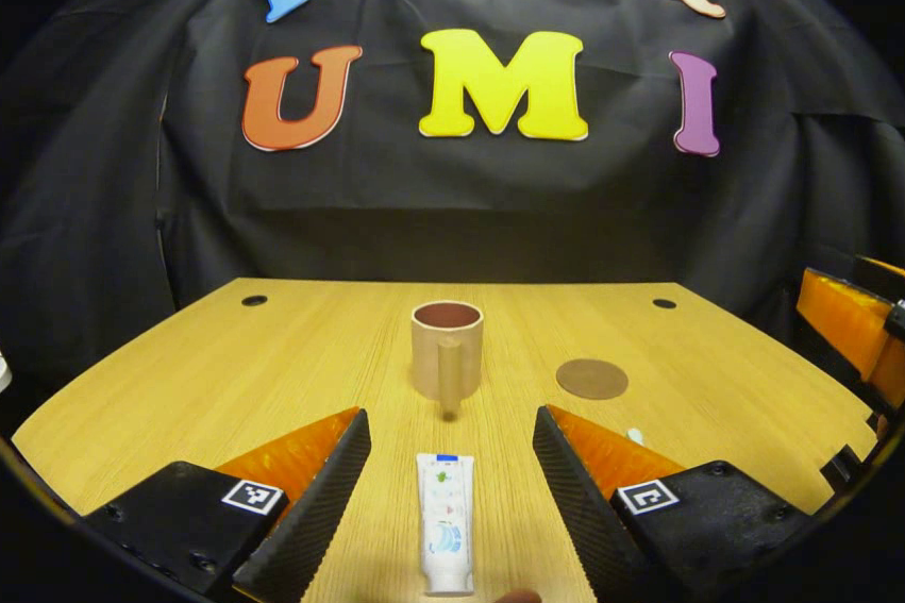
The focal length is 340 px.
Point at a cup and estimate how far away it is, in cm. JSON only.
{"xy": [447, 348], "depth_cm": 28.7}
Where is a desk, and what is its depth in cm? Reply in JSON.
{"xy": [260, 366], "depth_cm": 35.3}
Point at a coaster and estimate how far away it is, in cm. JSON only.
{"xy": [590, 379], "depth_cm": 35.4}
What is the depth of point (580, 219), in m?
0.652
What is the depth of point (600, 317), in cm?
52.4
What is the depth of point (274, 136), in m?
0.581
